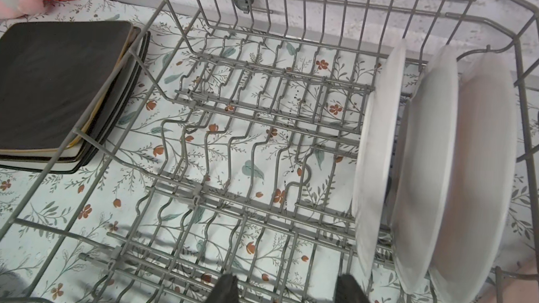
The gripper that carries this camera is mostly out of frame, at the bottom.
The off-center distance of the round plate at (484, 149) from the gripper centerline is 4 inches to the right.
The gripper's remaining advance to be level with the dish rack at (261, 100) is 12 inches.
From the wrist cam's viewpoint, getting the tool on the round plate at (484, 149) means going up.
